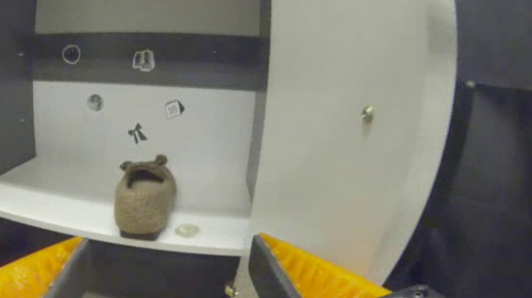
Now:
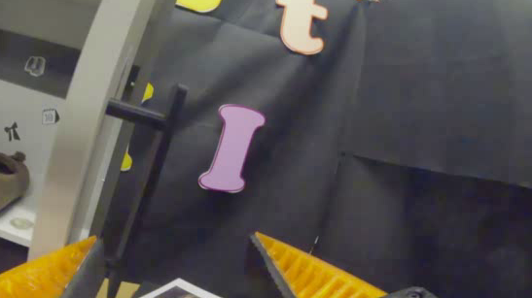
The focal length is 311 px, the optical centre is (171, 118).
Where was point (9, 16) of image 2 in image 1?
[96, 17]
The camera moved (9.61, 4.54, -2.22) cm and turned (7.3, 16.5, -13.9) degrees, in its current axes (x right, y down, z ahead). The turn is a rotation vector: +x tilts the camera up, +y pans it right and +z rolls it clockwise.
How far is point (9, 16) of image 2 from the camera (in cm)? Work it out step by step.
Match in image 1: (96, 17)
Lens distortion: too large to triangulate
Depth ≈ 62.8 cm
